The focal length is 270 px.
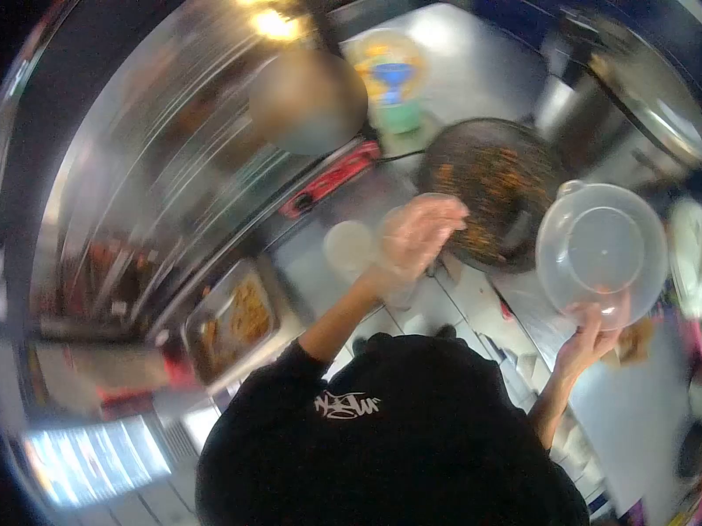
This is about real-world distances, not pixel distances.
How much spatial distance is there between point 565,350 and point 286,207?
55.6cm

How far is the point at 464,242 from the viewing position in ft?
1.560

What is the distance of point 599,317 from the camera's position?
0.212 metres

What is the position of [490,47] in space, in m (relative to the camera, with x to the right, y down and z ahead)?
(0.438, -0.722, 0.592)

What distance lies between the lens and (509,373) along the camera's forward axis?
3.489 ft

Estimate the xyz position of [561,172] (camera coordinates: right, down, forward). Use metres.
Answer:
(0.439, -0.193, 0.418)

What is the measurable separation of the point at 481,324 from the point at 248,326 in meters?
1.025

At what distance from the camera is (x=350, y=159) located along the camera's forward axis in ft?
1.745

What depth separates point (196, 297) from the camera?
1.894 ft

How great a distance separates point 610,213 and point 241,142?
0.685m

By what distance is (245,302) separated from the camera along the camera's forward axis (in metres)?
0.624

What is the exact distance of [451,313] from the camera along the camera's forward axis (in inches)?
48.79

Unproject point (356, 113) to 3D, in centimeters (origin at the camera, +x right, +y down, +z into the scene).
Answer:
(0.6, -36.0, 58.2)

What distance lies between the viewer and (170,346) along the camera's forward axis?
66.1 cm

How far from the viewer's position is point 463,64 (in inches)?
23.65

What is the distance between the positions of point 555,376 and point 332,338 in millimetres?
306
